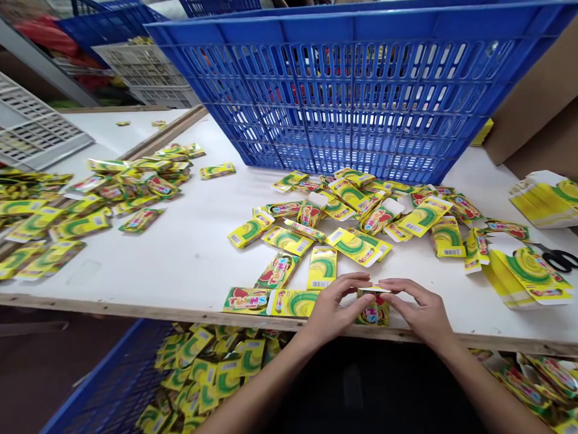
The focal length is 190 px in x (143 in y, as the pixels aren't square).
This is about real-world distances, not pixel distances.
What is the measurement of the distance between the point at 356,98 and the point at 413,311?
0.507 meters

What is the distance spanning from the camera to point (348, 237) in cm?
40.2

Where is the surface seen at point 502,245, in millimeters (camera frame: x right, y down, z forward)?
(413, 76, 289)

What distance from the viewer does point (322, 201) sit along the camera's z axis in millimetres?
438

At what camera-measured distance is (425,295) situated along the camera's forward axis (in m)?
0.247

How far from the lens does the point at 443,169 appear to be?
42.2 cm

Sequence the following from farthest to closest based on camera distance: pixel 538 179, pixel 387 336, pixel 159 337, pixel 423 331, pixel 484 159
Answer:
pixel 159 337, pixel 484 159, pixel 538 179, pixel 387 336, pixel 423 331

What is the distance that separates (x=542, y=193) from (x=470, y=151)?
357 millimetres

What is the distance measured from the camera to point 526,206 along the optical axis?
0.355 meters

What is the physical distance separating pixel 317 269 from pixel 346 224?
0.172 meters

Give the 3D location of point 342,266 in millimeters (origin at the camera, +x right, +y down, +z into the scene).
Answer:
(117, 143, 406)

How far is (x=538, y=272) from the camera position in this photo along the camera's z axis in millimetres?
237

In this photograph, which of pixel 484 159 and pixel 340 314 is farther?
pixel 484 159

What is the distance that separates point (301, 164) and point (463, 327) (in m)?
0.652

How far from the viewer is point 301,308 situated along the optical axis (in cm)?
35.5

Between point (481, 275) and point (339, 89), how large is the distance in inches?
22.36

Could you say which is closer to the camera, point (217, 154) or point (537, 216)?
point (537, 216)

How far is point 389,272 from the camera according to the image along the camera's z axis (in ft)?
1.217

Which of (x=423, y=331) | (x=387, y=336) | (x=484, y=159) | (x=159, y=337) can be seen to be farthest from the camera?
(x=159, y=337)

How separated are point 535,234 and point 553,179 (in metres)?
0.174

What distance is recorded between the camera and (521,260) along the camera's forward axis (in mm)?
259

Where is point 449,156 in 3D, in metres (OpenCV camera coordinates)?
(0.376, -0.192, 0.380)

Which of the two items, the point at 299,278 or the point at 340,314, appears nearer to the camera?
the point at 340,314
